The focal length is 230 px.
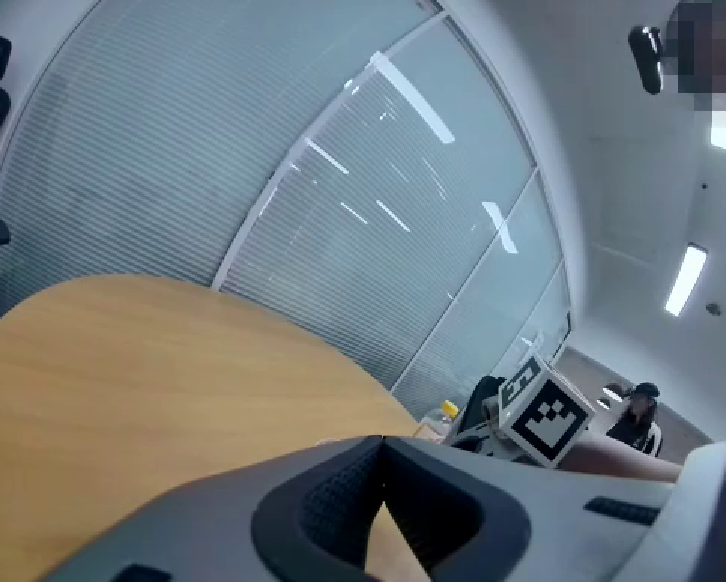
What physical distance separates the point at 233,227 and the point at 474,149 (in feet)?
3.842

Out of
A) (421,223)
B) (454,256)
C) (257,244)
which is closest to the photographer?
(257,244)

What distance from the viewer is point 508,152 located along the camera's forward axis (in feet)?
3.715

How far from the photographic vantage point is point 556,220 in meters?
1.494

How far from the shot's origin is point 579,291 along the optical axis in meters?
2.222

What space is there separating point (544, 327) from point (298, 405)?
9.071 ft

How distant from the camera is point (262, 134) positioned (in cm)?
68.9

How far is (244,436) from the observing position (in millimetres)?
278

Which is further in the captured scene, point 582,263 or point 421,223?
point 582,263

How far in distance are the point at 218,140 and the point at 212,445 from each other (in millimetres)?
851

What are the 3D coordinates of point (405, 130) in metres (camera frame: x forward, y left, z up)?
(0.882, -0.165, 0.692)

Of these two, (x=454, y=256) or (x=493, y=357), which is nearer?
(x=454, y=256)

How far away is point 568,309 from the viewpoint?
230.5 centimetres

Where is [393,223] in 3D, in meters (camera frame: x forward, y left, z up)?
(0.998, -0.130, 0.302)

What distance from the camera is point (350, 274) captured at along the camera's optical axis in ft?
3.254

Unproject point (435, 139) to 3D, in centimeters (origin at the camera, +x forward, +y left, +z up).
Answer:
(94.5, -31.5, 71.1)

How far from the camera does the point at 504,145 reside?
110.3cm

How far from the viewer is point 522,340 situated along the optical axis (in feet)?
6.297

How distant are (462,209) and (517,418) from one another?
1189mm

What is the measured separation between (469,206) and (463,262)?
0.311 m

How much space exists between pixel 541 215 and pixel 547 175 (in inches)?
12.05

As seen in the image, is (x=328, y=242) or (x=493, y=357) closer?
(x=328, y=242)

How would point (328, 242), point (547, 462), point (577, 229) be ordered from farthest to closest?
point (577, 229)
point (328, 242)
point (547, 462)
